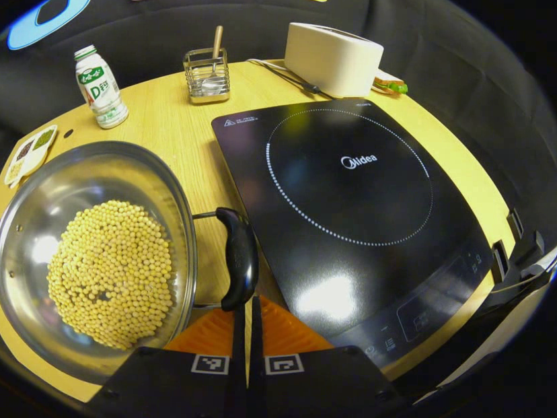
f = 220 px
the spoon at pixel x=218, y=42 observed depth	28.0 centimetres
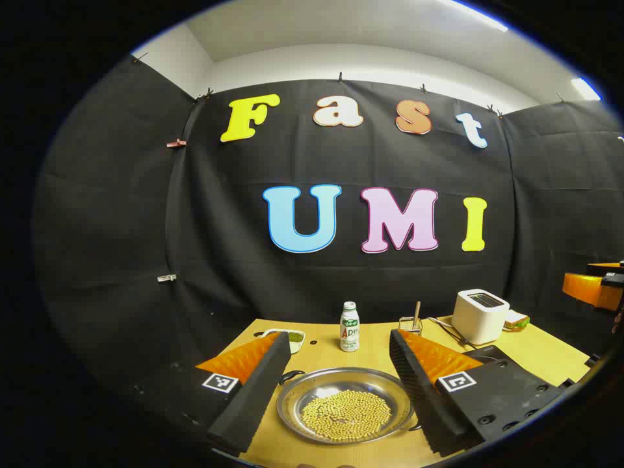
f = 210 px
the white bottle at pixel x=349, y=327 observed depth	57.2 centimetres
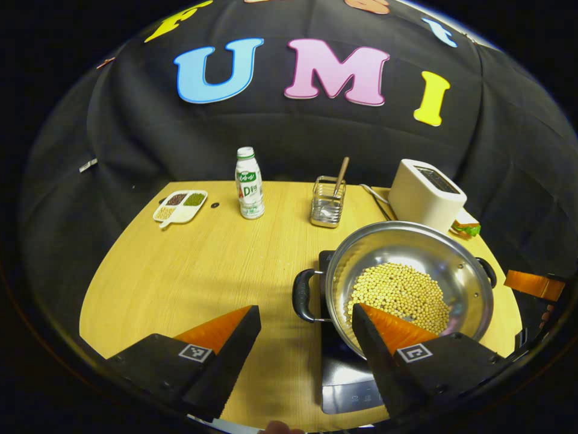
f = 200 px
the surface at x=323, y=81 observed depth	48.8 centimetres
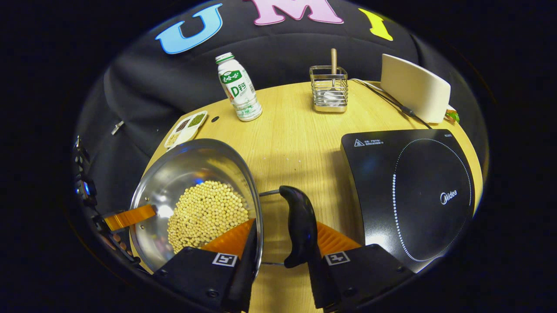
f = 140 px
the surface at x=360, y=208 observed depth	11.2 centimetres
